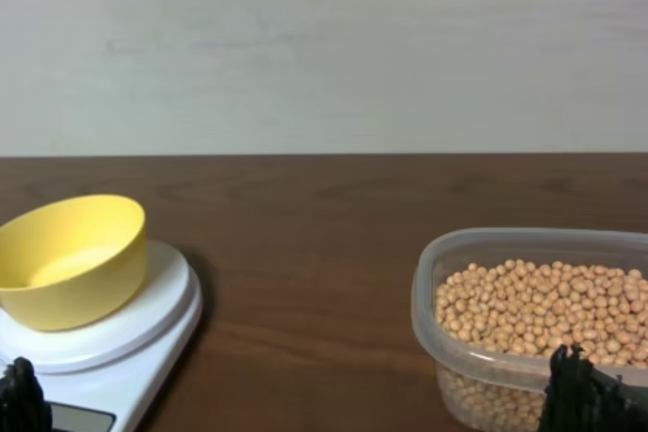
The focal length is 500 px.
The white scale located at (129, 347) is the target; the vertical direction the pale yellow bowl located at (61, 260) needs to travel in the image is down.
As viewed by the camera, the white scale located at (129, 347) sits, relative to the gripper fingers, on the left.
Compared with the pale yellow bowl located at (61, 260), the jaws are further to the right in the image.
